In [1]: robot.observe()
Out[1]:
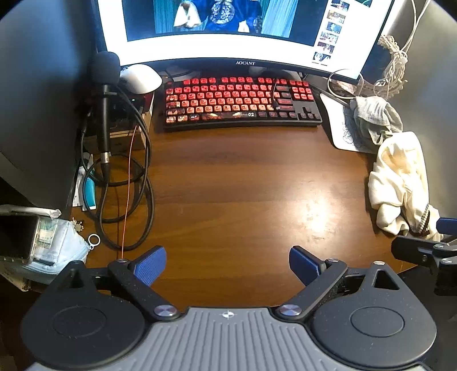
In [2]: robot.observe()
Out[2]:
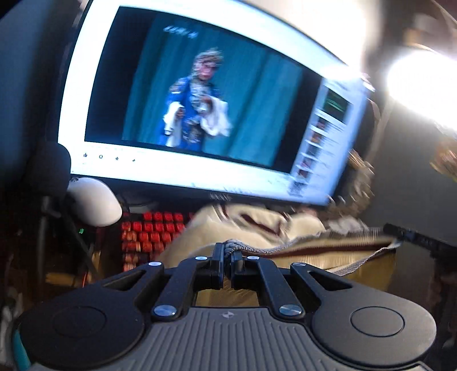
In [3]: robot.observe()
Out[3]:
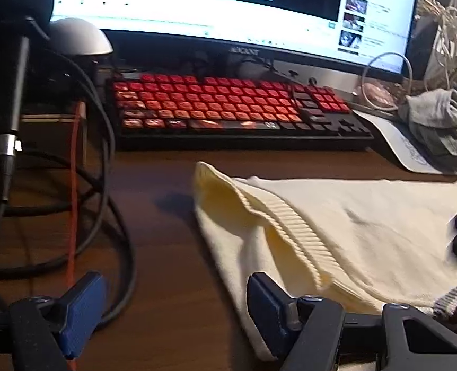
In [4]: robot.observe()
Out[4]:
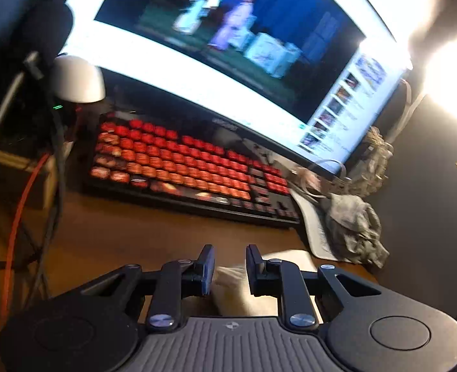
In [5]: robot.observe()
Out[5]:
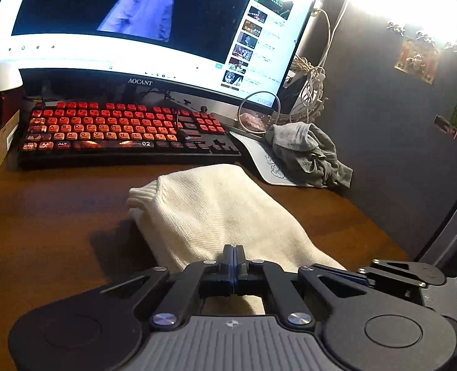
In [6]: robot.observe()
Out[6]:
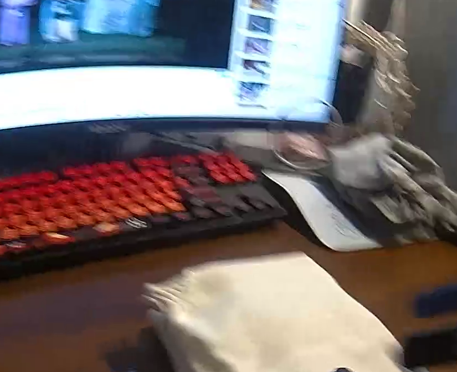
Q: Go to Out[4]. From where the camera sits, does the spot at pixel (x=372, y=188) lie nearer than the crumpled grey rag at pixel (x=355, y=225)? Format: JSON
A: {"value": false}
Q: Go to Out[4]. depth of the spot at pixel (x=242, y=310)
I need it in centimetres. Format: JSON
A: {"value_cm": 19.5}
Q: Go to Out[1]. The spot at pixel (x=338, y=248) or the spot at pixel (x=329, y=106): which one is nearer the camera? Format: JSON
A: {"value": "spot at pixel (x=338, y=248)"}
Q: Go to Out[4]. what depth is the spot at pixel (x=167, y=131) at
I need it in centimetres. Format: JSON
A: {"value_cm": 34.5}
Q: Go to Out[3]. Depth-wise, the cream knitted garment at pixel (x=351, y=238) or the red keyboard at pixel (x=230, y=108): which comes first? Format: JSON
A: {"value": "cream knitted garment"}
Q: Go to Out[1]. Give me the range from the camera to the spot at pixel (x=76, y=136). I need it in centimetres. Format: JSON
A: {"value_cm": 32.7}
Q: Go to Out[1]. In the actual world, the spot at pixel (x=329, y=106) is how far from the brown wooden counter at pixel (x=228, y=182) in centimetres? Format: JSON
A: {"value_cm": 34.6}
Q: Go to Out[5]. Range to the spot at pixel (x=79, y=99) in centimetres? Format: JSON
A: {"value_cm": 30.8}
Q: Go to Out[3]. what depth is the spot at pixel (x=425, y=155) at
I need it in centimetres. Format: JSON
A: {"value_cm": 55.9}
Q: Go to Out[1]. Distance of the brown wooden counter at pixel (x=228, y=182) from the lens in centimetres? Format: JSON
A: {"value_cm": 37.8}
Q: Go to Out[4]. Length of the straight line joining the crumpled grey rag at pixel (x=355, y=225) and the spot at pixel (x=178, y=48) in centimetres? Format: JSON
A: {"value_cm": 44.1}
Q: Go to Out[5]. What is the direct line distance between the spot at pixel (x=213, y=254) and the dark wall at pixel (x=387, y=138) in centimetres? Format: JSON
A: {"value_cm": 46.7}
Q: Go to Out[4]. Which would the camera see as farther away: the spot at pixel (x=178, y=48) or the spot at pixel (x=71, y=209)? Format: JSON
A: {"value": "spot at pixel (x=178, y=48)"}
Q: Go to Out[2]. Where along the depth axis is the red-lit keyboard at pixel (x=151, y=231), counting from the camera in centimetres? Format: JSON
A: {"value_cm": 32.7}
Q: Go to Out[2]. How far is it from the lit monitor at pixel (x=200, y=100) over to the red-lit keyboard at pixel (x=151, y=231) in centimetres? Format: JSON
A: {"value_cm": 22.4}
